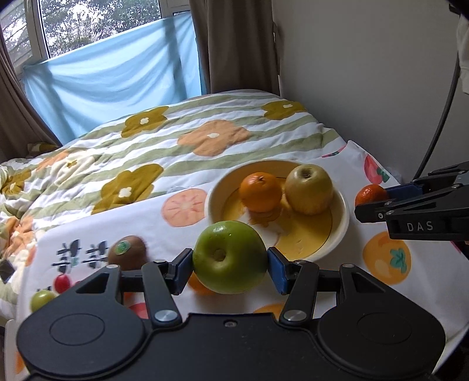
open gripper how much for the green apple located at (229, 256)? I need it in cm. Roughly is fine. Approx. 5 centimeters
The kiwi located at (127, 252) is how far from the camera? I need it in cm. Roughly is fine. Approx. 26 centimeters
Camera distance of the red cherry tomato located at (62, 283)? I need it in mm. Approx. 237 millimeters
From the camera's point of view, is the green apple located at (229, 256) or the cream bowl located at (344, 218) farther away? The cream bowl
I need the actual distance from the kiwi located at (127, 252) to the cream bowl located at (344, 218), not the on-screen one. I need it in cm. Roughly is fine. Approx. 29 centimeters
